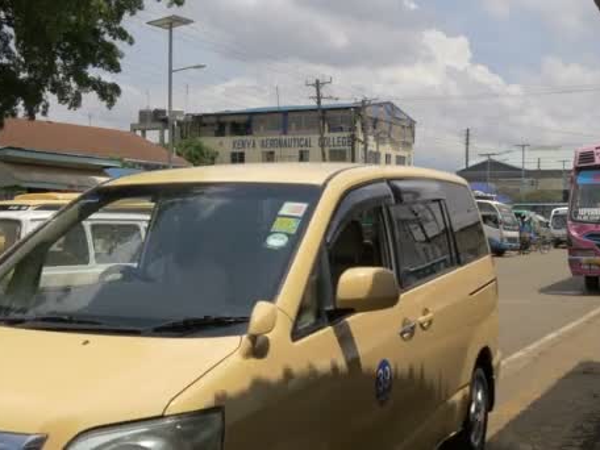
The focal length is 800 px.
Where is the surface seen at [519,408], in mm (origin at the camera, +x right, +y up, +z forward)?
(1902, -1593, 6947)

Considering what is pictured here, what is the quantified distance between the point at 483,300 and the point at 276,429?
2.97 m

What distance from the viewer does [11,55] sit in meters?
19.8

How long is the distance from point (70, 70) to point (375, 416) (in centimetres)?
1816

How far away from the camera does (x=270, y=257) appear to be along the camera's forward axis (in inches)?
130

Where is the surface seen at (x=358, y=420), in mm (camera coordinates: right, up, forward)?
(251, -837, 3437)

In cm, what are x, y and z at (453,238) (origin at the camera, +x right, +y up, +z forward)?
(99, -9, 519)

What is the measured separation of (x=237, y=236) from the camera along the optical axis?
11.4 ft

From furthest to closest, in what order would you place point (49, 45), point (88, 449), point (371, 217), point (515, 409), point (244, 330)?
point (49, 45) → point (515, 409) → point (371, 217) → point (244, 330) → point (88, 449)

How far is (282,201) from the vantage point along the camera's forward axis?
3.64m

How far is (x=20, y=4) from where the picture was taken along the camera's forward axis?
16.3 meters

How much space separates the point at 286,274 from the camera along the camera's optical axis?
3.19m

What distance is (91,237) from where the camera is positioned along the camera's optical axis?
4.43 metres

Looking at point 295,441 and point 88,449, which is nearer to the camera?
point 88,449

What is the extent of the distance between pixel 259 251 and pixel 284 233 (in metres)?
0.14

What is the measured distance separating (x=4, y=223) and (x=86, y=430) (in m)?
7.77

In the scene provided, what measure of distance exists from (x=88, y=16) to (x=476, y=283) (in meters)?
13.6

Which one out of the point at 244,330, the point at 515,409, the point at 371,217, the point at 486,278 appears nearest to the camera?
the point at 244,330

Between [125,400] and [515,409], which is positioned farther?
[515,409]

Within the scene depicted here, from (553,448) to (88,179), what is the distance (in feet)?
88.3

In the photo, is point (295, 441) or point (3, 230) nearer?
point (295, 441)

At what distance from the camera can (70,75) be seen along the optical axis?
66.0 feet

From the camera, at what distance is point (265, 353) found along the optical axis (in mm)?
2853
